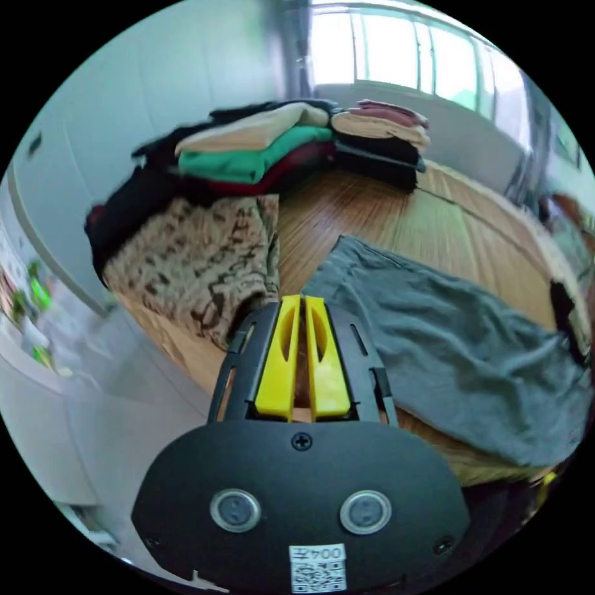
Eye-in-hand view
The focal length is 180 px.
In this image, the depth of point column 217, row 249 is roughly 0.281 metres.
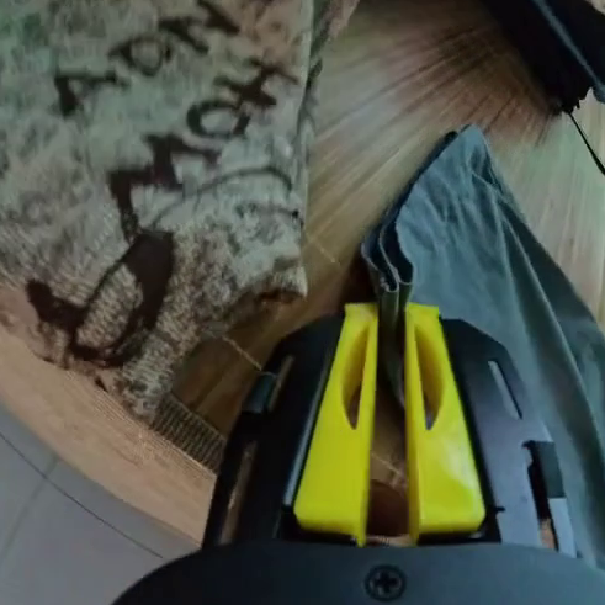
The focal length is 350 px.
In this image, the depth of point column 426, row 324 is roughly 0.106 metres.
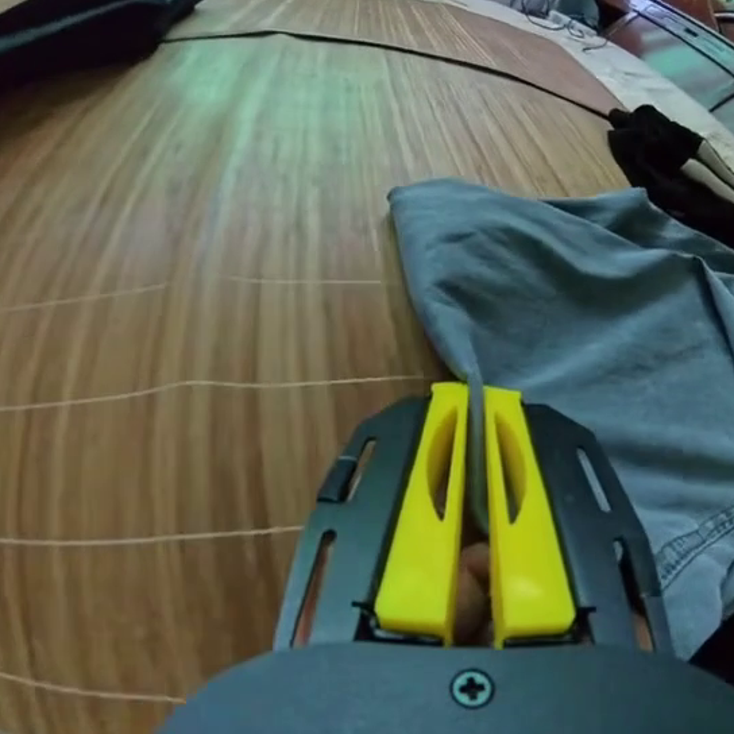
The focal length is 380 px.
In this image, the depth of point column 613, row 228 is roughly 0.247 metres.
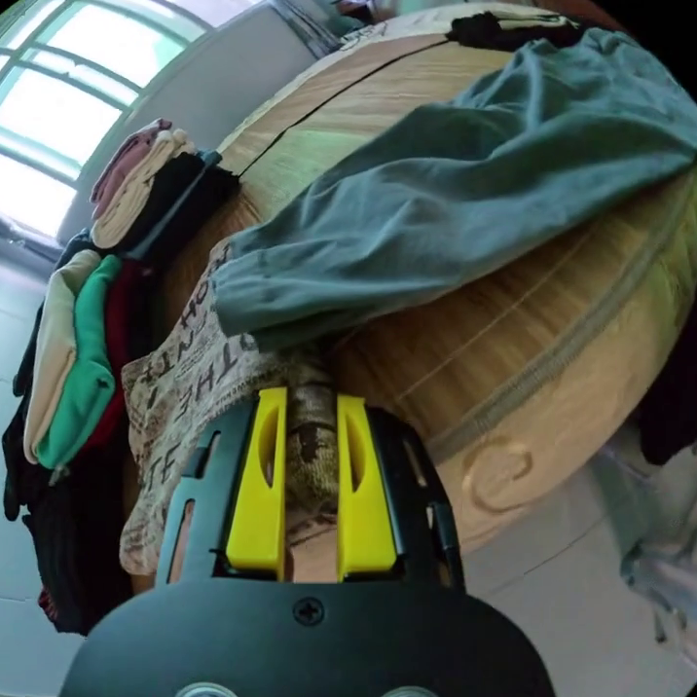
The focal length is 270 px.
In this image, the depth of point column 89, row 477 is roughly 0.296 metres.
